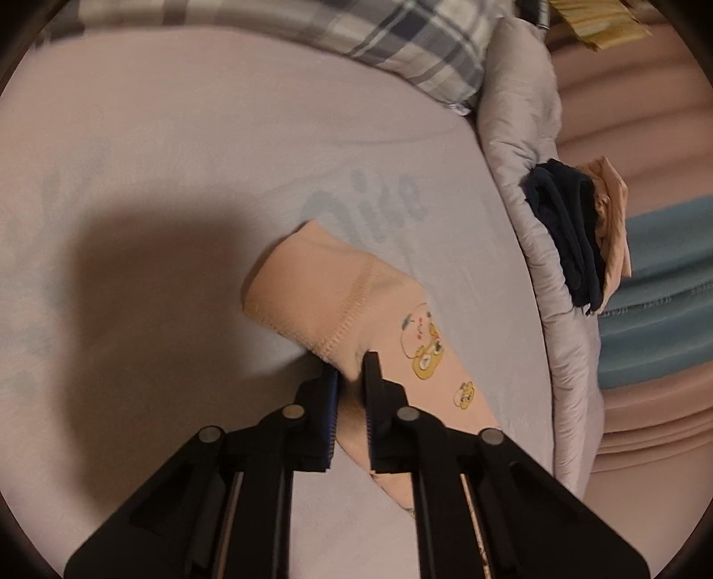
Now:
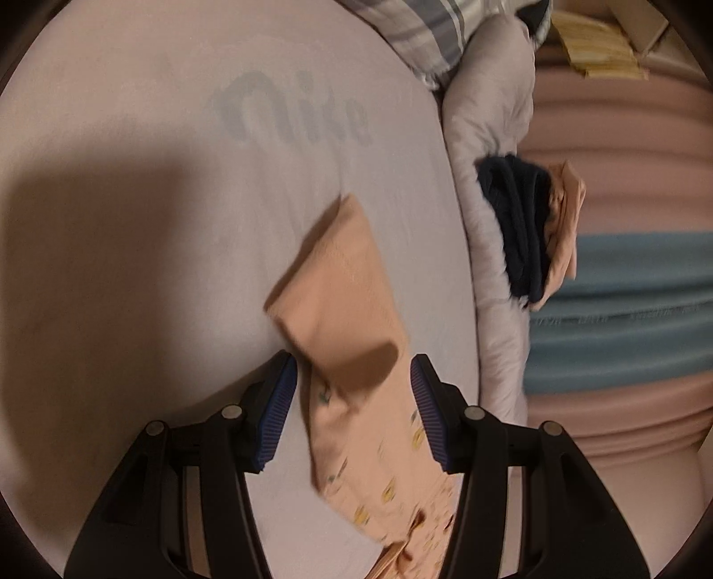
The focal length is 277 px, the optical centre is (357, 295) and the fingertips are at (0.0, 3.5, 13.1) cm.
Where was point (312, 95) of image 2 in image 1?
[367, 192]
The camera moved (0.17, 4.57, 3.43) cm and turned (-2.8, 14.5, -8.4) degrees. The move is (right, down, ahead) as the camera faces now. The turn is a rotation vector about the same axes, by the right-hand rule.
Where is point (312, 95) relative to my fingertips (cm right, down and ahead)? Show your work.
In image 1: (367, 192)
Lens distortion: too large to triangulate
Depth ≈ 14.1 cm
Right of the camera ≈ -2.9 cm
Down from the camera ≈ -12.8 cm
Offset = (right, down, depth) - fingertips = (-2.9, -12.8, 14.1) - (0.0, 3.5, 13.1) = (-2.9, -16.3, 1.0) cm
Between the fingers? no
